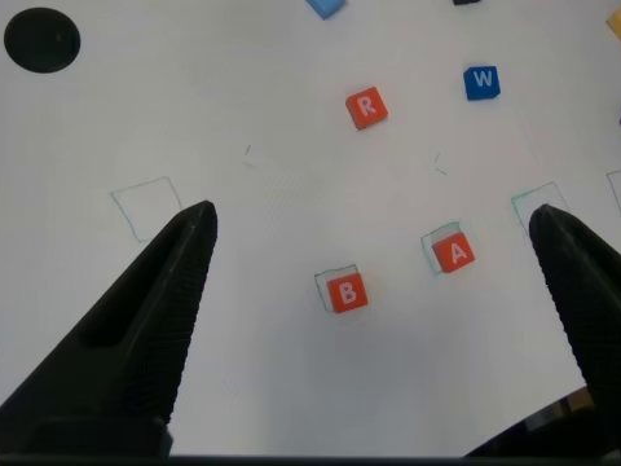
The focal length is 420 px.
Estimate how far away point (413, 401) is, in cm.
38.7
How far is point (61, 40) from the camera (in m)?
0.36
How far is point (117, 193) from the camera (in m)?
0.36
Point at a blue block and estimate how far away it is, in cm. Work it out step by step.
Pixel: (481, 82)
Opposite edges: (465, 85), (499, 81)
Apparent span = √((499 − 465)² + (85 − 81)²) = 34 px
True span ≈ 3.4 cm
Depth = focal length × true span / apparent span = 420 × 3.4 / 34 = 42.0 cm
